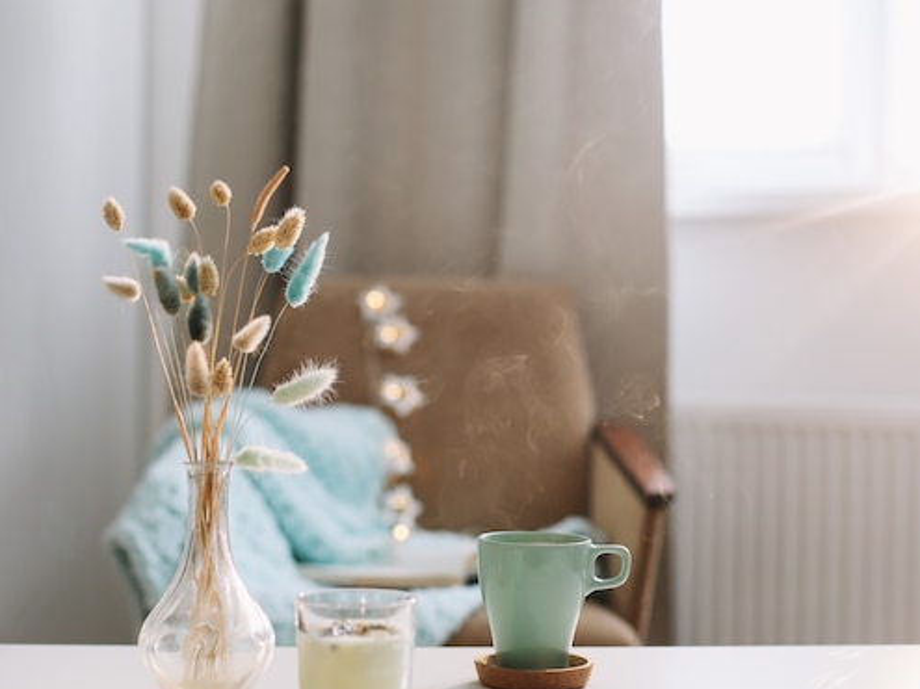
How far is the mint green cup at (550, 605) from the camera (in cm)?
85.4
